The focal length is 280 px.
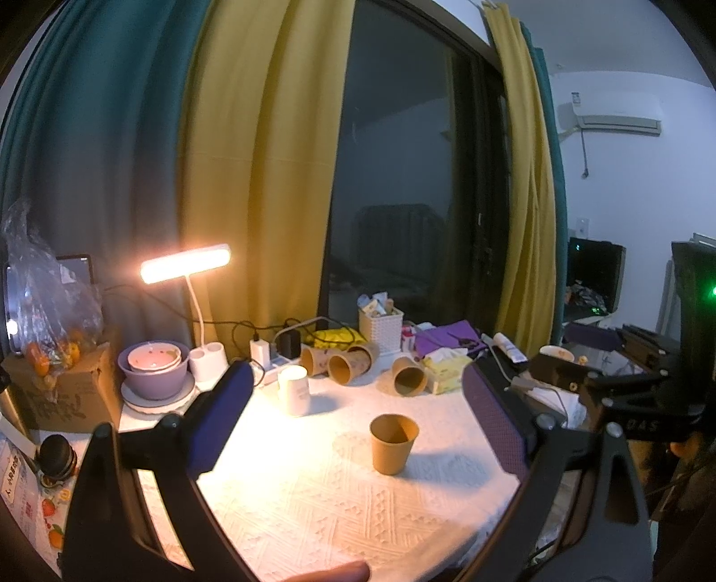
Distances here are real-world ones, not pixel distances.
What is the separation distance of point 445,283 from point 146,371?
49.47 inches

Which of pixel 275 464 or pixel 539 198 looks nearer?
pixel 275 464

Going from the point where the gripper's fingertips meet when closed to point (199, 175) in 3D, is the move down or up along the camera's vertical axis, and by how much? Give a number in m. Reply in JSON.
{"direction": "up", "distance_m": 0.254}

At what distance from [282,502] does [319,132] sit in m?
0.68

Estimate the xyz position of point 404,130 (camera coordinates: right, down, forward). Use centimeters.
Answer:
(20.4, -67.1, 100.8)

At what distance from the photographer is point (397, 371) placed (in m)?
0.54

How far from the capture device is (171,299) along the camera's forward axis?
0.49 metres

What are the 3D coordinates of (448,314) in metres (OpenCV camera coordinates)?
(0.465, 0.122, 1.320)

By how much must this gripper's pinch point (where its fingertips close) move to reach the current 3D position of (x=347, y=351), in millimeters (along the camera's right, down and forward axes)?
(-20, 114, 520)

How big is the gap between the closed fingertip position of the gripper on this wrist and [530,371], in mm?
120

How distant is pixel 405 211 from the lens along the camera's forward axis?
107.7 centimetres

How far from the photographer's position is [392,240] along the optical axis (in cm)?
105.6

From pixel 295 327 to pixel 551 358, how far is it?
596mm

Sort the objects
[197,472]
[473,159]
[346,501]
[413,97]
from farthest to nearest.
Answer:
[473,159]
[413,97]
[346,501]
[197,472]

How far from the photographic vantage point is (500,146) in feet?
3.45

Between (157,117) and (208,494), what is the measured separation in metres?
0.65

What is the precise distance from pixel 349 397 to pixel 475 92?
4.646 feet

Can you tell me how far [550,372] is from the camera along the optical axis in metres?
0.14

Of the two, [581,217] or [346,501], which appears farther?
[581,217]

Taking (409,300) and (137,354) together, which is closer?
(137,354)

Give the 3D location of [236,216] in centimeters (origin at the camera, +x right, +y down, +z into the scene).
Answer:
(-25.8, -15.7, 53.6)

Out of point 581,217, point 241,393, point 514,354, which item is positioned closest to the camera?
point 241,393

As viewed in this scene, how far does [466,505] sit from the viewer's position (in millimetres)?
267

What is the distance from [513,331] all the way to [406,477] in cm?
103.9

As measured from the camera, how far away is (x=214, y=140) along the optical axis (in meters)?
0.45

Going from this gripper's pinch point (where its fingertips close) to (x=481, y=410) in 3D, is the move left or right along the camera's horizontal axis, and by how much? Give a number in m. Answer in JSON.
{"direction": "right", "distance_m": 0.049}

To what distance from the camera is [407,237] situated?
43.44 inches
